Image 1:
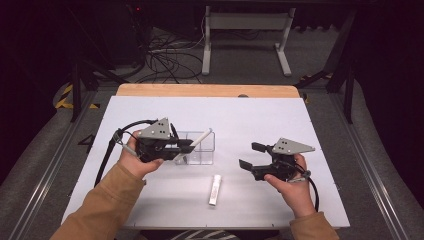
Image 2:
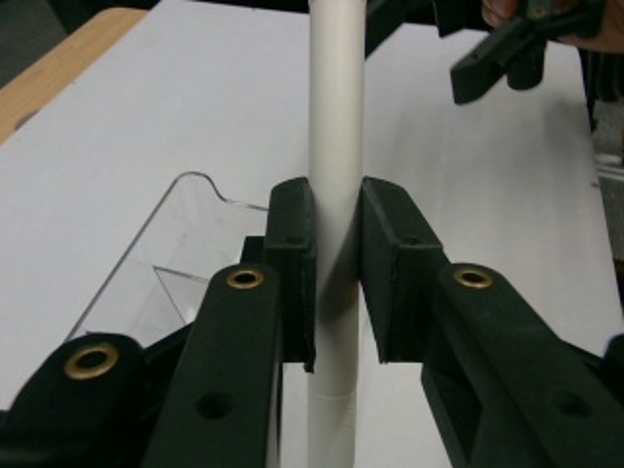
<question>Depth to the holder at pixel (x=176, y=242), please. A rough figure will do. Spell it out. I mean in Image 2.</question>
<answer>Twenty-one centimetres</answer>
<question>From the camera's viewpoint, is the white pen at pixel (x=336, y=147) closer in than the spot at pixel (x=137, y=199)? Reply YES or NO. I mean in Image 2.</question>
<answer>YES</answer>
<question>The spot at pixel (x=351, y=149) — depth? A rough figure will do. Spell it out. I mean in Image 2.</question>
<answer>Nine centimetres</answer>
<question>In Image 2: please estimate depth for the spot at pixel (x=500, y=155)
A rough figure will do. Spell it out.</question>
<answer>Thirty-five centimetres</answer>
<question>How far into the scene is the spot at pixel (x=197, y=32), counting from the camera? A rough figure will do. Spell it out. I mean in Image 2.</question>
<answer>Fifty centimetres</answer>
